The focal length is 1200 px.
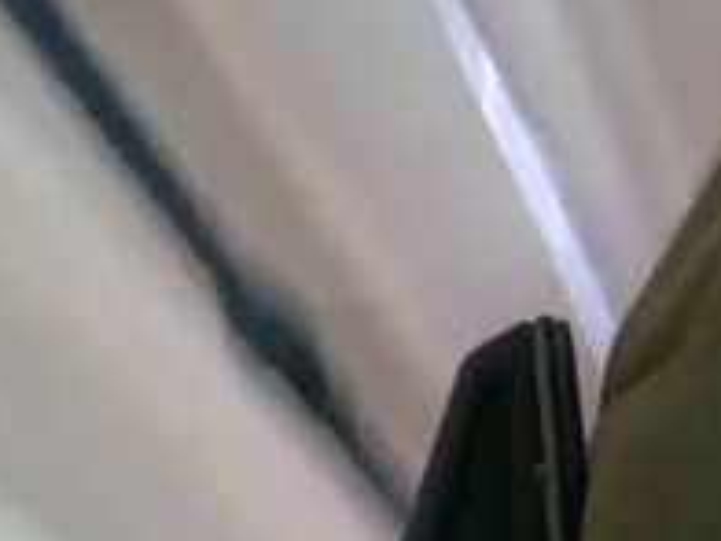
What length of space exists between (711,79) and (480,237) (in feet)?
0.611

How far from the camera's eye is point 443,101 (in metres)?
0.746

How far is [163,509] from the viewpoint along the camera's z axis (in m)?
0.920

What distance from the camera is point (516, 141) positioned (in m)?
0.761

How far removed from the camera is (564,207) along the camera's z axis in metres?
0.796

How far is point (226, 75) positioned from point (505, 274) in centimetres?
23.1

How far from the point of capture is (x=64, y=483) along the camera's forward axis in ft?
2.843

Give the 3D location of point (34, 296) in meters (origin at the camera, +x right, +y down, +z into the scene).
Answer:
(-0.200, 0.019, 0.789)

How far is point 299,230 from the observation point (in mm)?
823

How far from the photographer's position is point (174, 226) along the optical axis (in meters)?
0.543

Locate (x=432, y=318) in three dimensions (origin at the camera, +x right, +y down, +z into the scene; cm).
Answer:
(5.5, 3.5, 87.1)

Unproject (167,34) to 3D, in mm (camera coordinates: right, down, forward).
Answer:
(-105, -131, 720)

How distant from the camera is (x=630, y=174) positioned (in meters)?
0.791

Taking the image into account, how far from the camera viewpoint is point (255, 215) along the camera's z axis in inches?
31.53
